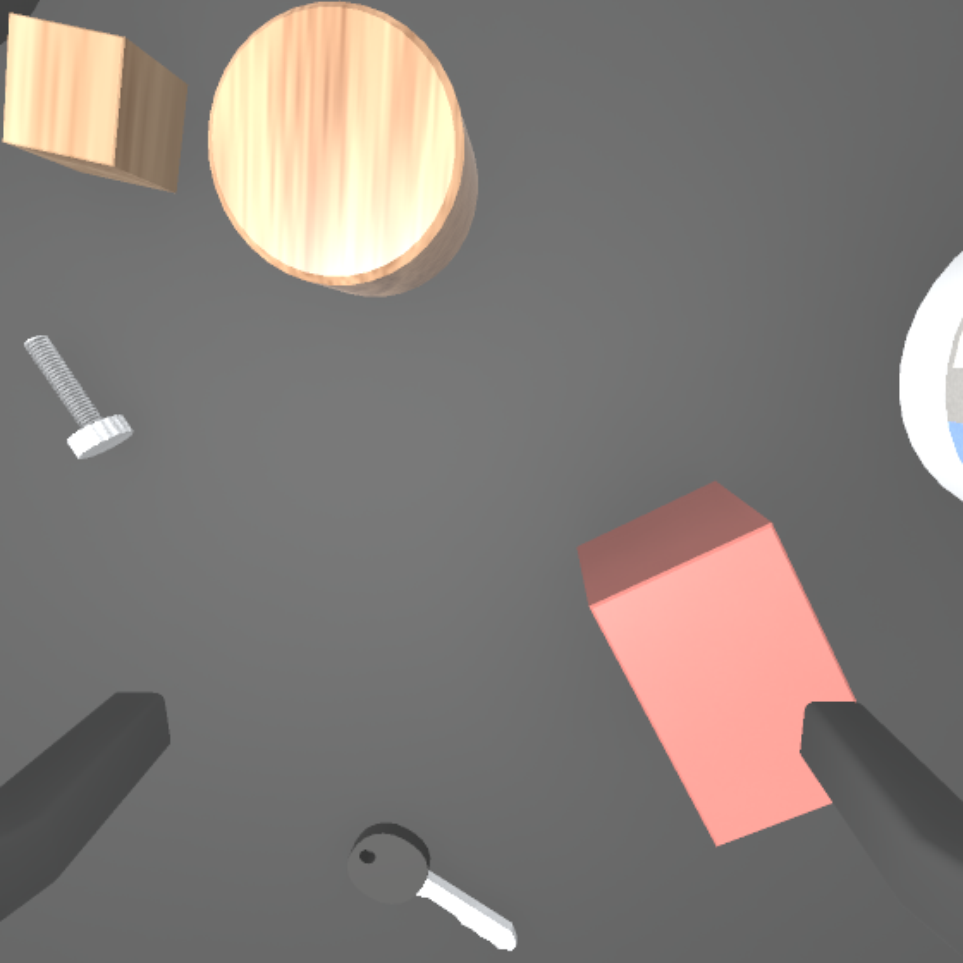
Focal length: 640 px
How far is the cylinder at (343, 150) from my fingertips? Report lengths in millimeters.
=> 93 millimeters.
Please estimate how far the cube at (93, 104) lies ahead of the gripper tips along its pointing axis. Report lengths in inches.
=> 1.3 inches ahead.
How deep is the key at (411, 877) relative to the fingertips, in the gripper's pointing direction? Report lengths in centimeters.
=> Something like 4.2 centimeters.
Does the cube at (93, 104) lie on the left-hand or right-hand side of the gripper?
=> Looks like left.
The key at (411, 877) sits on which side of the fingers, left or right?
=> I'd say left.
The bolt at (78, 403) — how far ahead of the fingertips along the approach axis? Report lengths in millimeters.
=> Roughly 44 millimeters.
